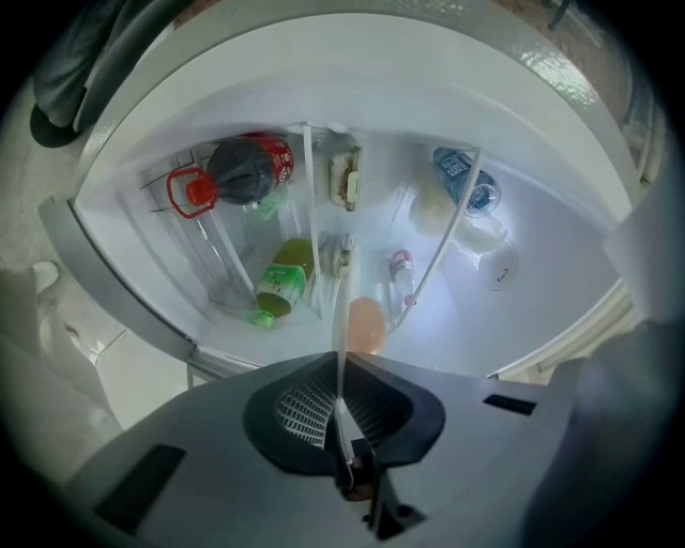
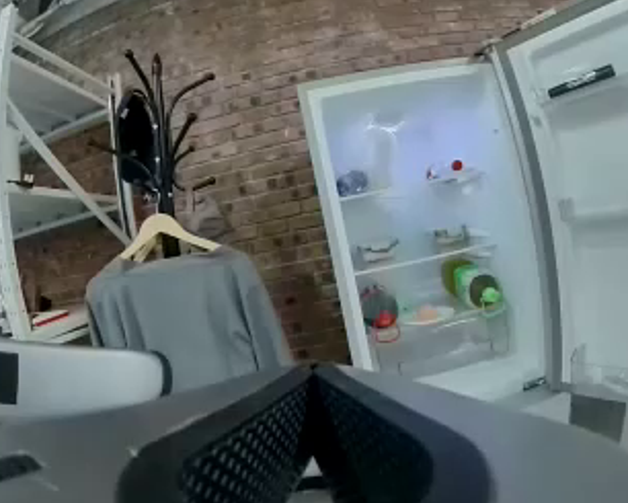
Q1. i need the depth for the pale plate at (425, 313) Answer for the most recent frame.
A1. around 0.799 m

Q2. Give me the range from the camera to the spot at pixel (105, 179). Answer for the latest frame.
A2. around 1.226 m

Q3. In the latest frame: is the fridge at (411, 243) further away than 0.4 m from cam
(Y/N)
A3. Y

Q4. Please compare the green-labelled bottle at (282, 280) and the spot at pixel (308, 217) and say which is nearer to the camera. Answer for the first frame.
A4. the green-labelled bottle at (282, 280)

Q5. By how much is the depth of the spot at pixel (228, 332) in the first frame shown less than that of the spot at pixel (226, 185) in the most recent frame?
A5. 0.822 m

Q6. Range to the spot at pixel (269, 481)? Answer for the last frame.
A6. around 0.085 m

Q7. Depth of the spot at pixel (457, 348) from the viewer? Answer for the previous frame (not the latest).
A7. around 0.356 m

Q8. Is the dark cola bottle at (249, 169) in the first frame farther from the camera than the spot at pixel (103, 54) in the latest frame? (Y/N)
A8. N

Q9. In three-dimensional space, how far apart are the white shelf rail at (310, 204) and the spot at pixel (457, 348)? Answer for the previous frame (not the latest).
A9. around 0.483 m

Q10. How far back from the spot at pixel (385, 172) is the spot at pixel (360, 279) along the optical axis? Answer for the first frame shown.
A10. around 0.132 m

